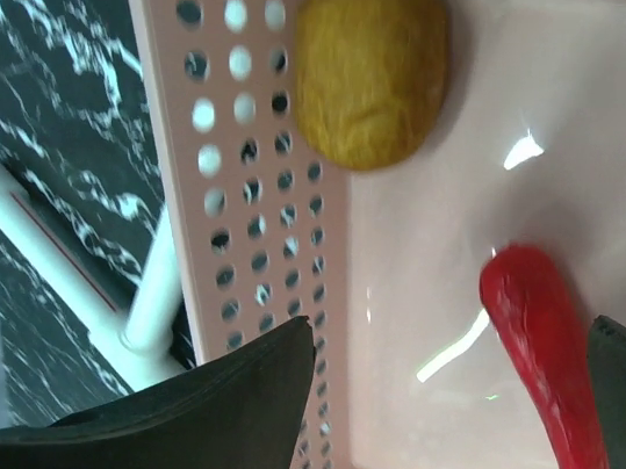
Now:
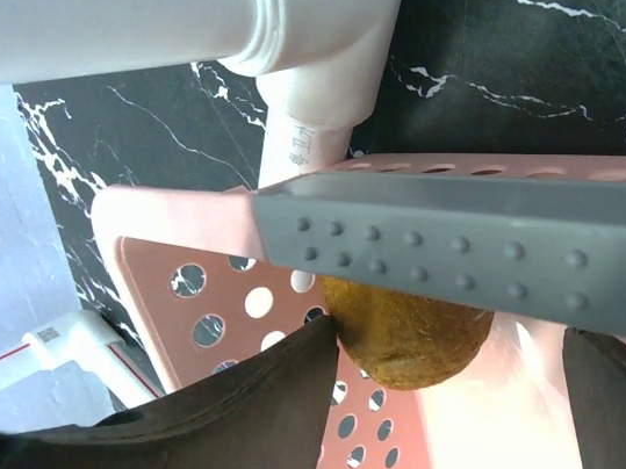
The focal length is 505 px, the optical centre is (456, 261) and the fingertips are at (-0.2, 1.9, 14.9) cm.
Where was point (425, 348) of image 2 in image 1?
[397, 103]
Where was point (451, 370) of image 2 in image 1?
[407, 143]
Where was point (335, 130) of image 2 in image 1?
out of view
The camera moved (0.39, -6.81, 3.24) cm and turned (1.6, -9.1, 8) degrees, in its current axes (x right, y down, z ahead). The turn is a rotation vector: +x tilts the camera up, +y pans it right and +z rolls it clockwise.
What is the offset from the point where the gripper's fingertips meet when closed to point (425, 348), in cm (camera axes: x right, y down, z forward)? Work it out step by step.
Same point in image 1: (397, 103)
Lens distortion: small
Corrected for the turn = (397, 103) rotated by (-1.6, 9.1, -8) degrees = (457, 124)
Parallax in y = 124 - 348 = -224 px
Pixels from centre = 124 - 261 = -137 px
Depth = (focal length * move down - pixels from centre * move ahead) / parallax = (505 * (-6.81) - (-137) * 3.24) / (-224) = (-3439.05 - (-443.88)) / (-224) = -2995.17 / (-224) = 13.4 cm
Right of the camera = (x - centre x) * depth / focal length = (425 - 456) * 13.4 / 505 = -0.8 cm
Down from the camera = (y - centre y) * depth / focal length = (348 - 261) * 13.4 / 505 = 2.3 cm
Offset = (right, down, depth) - fingertips = (-0.8, 2.3, 13.4) - (-0.2, 1.9, 14.9) = (-0.6, 0.4, -1.5) cm
Between the fingers? yes
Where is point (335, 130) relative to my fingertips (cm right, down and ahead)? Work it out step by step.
Same point in image 1: out of view, so can't triangulate
Depth by eye ≈ 13.4 cm
Right of the camera = (x - centre x) * depth / focal length = (335 - 456) * 13.4 / 505 = -3.2 cm
Down from the camera = (y - centre y) * depth / focal length = (130 - 261) * 13.4 / 505 = -3.5 cm
Offset = (right, down, depth) - fingertips = (-3.2, -3.5, 13.4) - (-0.2, 1.9, 14.9) = (-3.0, -5.4, -1.5) cm
Between the fingers? no
